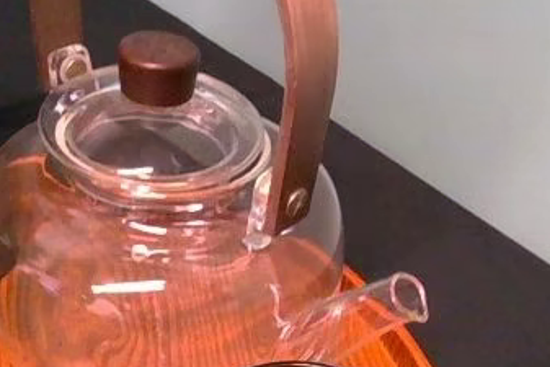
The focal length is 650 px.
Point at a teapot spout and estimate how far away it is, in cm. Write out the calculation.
Pixel: (341, 323)
Endpoints: (337, 295), (361, 347)
Span in the image = sqrt((361 - 337)^2 + (347 - 295)^2) = 57 px
True span: about 1.9 cm
Distance from the camera = focal length * true span / span in the image = 650 * 1.9 / 57 = 21.7 cm
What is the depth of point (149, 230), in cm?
20.5
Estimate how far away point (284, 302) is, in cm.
22.0
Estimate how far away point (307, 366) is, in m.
0.186
